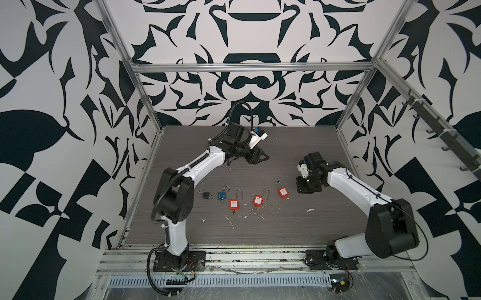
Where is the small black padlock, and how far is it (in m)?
(205, 195), 0.940 m
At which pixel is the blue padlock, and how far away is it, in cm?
(223, 195), 92.7 cm
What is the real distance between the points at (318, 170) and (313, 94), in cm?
62.6
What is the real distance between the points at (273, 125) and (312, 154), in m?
0.590
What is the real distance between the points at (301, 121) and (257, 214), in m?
0.702
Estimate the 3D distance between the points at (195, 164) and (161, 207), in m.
0.146
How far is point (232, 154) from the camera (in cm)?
71.0
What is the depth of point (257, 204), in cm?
90.3
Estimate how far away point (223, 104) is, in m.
1.163
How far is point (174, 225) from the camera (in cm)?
53.9
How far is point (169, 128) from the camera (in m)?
1.260
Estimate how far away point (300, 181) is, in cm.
80.1
